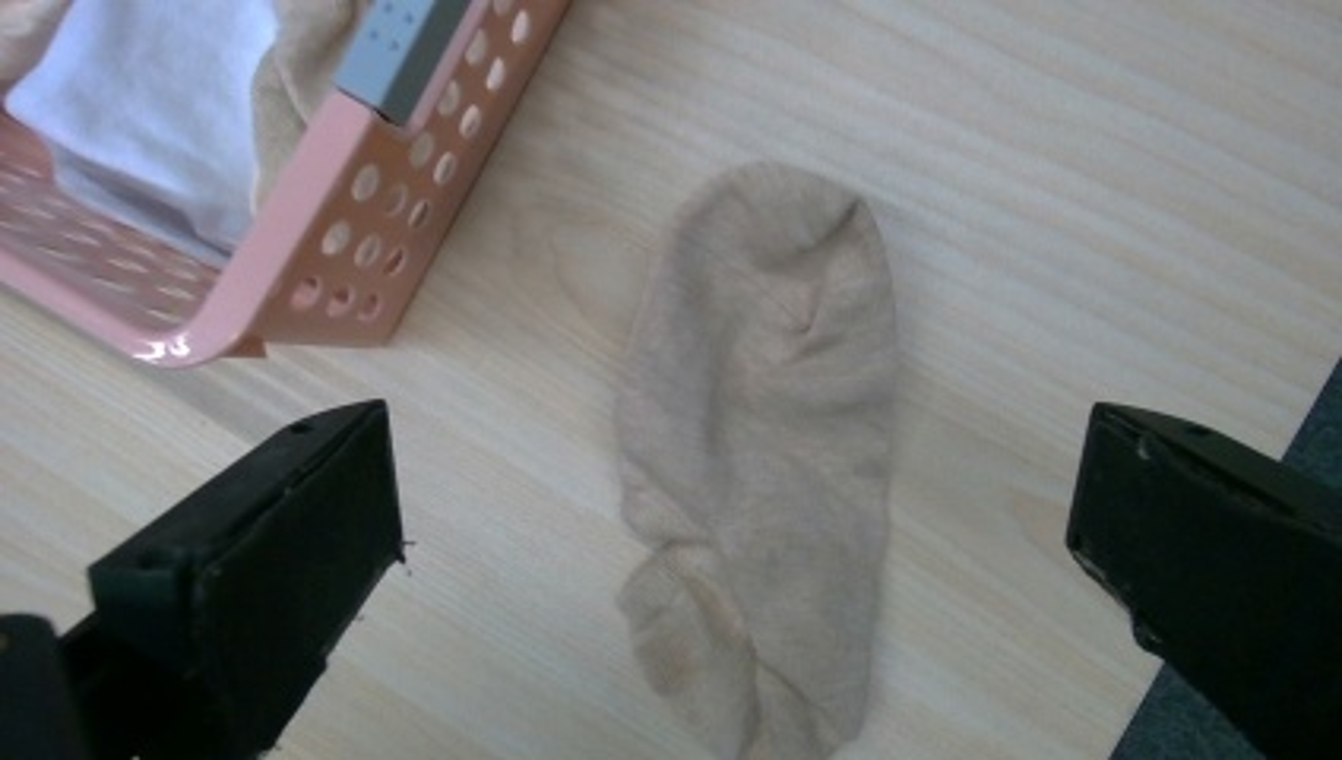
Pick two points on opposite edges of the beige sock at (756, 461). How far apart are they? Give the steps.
Actual span: about 8.0 cm
Opposite edges: (618, 451), (890, 472)
Span in pixels = sqrt((890 - 618)^2 + (472 - 451)^2) = 273 px
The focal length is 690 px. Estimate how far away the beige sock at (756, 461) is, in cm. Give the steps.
Depth = focal length * actual span / span in pixels = 690 * 8.0 / 273 = 20.2 cm
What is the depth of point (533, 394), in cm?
21.2
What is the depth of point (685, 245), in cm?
20.7
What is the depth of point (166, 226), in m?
0.204
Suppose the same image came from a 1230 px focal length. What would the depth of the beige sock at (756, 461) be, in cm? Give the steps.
Depth = focal length * actual span / span in pixels = 1230 * 8.0 / 273 = 36.0 cm
